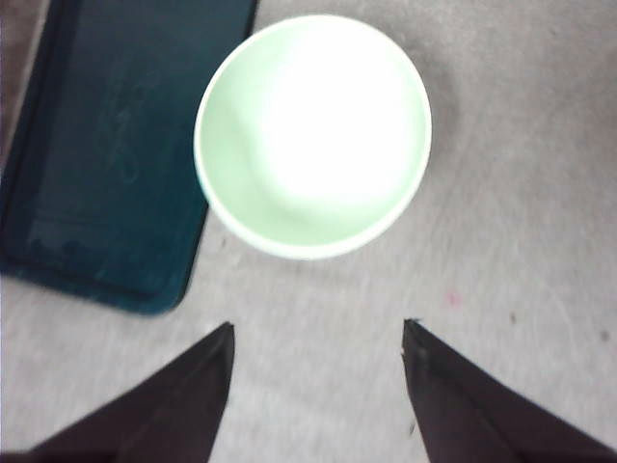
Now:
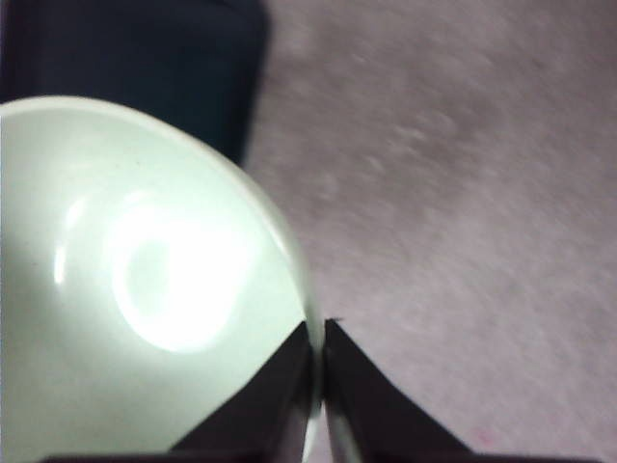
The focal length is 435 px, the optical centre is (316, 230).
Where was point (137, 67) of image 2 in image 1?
[153, 17]
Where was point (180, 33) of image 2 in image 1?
out of view
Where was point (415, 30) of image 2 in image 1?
out of view
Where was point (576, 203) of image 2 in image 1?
[507, 86]
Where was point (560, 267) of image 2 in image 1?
[502, 140]
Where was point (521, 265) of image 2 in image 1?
[469, 142]
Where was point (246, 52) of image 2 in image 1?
out of view
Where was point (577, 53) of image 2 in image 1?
out of view
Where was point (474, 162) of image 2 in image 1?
[423, 64]
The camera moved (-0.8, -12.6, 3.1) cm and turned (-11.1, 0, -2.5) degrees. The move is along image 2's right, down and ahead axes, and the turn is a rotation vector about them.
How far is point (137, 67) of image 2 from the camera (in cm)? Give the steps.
In image 1: (153, 17)
Lens distortion: small
Corrected for the turn = (153, 17) rotated by (11.1, 0, 2.5) degrees = (145, -108)
Shift in y = -108 - 67 = -175 px
Pixels from centre = -108 - 230 = -338 px
Depth = (focal length × move down - pixels from centre × move ahead) / shift = (435 × (-12.6) - (-338) × 3.1) / (-175) = (-5481 - (-1047.8)) / (-175) = -4433.2 / (-175) = 25.3 cm
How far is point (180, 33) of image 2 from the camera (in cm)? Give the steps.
In image 1: out of view, so can't triangulate
Estimated depth ≈ 24.8 cm
